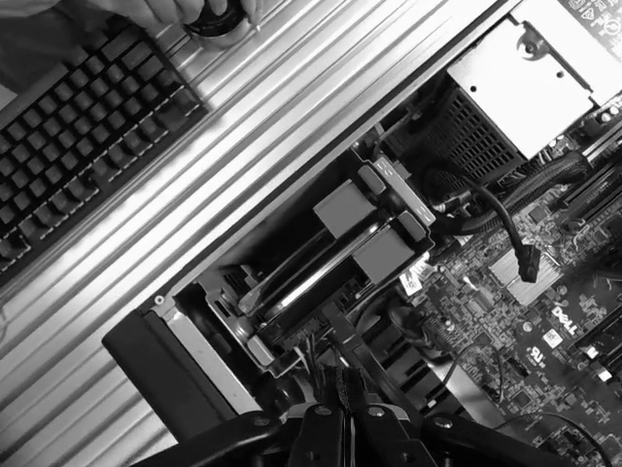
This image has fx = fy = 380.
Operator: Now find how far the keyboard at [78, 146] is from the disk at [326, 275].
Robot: Around 278 mm.
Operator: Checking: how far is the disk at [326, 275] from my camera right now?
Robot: Around 210 mm.
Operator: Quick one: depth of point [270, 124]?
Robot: Around 374 mm.
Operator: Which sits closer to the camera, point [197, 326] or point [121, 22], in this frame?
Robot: Point [197, 326].
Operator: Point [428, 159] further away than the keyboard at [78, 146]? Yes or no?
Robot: No.
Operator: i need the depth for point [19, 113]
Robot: Around 356 mm.
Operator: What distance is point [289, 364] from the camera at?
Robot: Around 203 mm.
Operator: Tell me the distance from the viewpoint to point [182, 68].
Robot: Around 381 mm.
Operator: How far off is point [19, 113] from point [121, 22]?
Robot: Around 128 mm.
